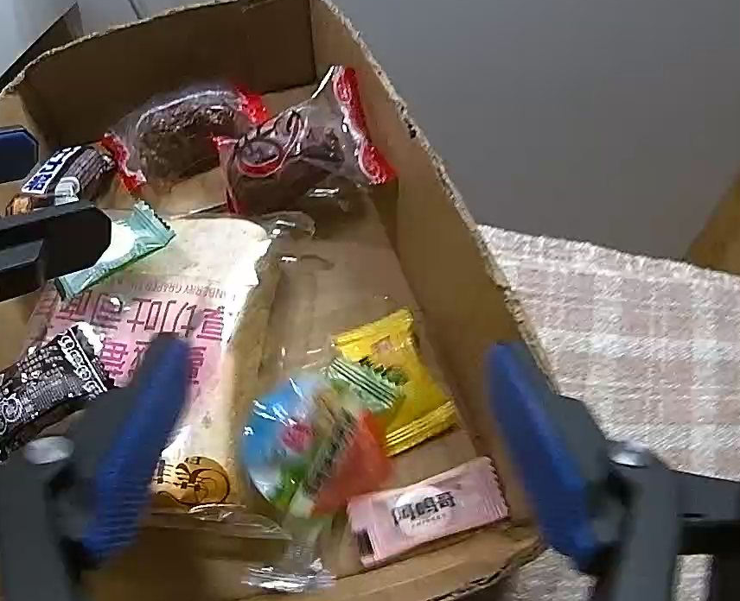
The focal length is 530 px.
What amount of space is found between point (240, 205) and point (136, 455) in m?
0.138

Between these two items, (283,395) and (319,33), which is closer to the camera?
(283,395)

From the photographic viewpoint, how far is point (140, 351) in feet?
0.489

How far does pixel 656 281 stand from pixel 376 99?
0.140 m

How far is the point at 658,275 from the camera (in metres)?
0.208

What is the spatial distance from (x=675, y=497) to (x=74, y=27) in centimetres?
83.6

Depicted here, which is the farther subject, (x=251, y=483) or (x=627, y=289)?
(x=627, y=289)

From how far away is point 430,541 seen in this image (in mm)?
155

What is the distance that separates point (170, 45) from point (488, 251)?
190 mm

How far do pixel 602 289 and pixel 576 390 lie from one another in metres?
0.046

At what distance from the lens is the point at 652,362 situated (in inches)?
7.41

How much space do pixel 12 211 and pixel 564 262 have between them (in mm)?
231

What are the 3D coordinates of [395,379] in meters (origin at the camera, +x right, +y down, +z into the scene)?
(0.008, 0.026, 0.172)

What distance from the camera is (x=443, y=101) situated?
59.9 cm

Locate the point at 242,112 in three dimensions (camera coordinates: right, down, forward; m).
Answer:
(-0.058, -0.085, 0.228)

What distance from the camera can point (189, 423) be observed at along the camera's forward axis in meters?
0.142

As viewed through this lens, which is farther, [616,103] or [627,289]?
[616,103]

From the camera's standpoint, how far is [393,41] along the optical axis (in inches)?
21.41

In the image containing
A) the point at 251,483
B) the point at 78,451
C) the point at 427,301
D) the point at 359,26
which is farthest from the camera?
the point at 359,26

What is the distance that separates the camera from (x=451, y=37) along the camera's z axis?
1.713 ft

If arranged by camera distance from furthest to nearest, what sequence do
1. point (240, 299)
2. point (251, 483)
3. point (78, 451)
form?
point (240, 299)
point (251, 483)
point (78, 451)

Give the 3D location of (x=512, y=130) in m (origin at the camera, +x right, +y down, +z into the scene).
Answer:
(0.176, -0.202, 0.610)

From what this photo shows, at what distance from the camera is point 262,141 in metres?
0.190
